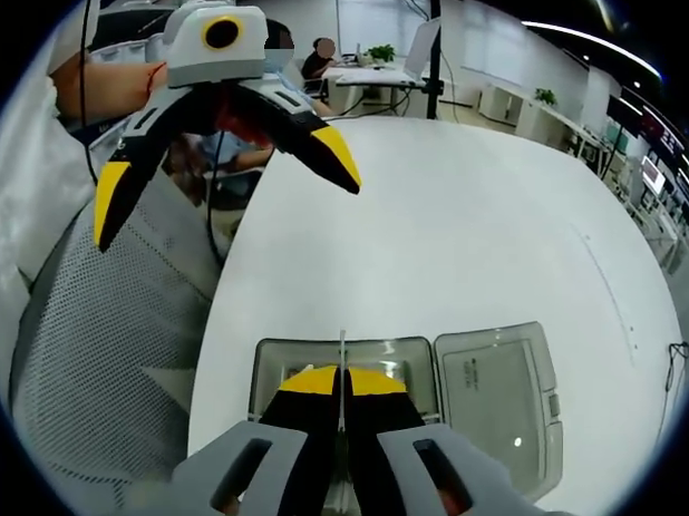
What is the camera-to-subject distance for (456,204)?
304 mm

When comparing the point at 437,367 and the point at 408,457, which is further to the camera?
the point at 437,367

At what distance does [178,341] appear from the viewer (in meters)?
0.189

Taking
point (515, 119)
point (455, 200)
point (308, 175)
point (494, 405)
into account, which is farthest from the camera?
point (515, 119)

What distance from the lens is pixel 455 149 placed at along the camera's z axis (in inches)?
17.01

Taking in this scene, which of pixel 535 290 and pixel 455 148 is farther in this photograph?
pixel 455 148

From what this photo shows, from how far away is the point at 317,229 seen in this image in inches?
10.96

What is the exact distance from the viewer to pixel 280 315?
0.677 feet

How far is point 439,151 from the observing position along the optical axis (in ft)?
1.388

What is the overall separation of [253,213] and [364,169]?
0.615 feet

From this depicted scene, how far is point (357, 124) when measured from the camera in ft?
1.741

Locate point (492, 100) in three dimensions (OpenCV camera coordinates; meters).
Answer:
(2.639, -2.821, 2.884)

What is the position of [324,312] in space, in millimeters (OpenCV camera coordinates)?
(-18, 49, 208)

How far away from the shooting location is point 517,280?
0.713ft

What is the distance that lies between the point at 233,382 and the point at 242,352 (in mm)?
29

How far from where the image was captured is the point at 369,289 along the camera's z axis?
0.222 m

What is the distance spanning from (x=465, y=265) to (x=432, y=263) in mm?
40

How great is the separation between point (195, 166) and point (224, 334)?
2.939 ft

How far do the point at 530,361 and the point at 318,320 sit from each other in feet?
0.631

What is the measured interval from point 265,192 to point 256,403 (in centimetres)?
30.0

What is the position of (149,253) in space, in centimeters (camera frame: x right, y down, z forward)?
(-19.4, -0.6, 17.7)

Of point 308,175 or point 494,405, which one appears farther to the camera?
point 308,175

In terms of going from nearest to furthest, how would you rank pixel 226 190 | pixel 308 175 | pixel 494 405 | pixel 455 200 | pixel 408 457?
pixel 408 457
pixel 494 405
pixel 455 200
pixel 308 175
pixel 226 190
